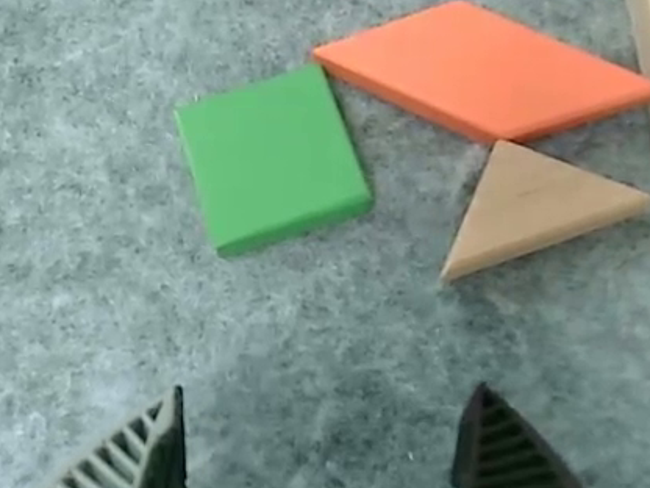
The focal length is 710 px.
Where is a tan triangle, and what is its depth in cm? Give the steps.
Pixel: (539, 208)
Edge pixels: (516, 144), (550, 244)
Size in pixels = √((550 − 516)² + (244 − 144)²) = 106 px
Physical size ≈ 2.1 cm
Depth = focal length × physical size / size in pixels = 710 × 2.1 / 106 = 14.1 cm
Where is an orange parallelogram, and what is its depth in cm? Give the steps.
Pixel: (485, 69)
Edge pixels: (460, 132), (508, 19)
Size in pixels = √((508 − 460)² + (132 − 19)²) = 123 px
Physical size ≈ 2.7 cm
Depth = focal length × physical size / size in pixels = 710 × 2.7 / 123 = 15.6 cm
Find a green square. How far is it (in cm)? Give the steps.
Pixel: (274, 157)
Edge pixels: (194, 184), (348, 134)
Size in pixels = √((348 − 194)² + (184 − 134)²) = 162 px
Physical size ≈ 3.3 cm
Depth = focal length × physical size / size in pixels = 710 × 3.3 / 162 = 14.5 cm
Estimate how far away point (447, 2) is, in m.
0.154
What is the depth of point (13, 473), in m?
0.141
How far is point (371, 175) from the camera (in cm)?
14.8
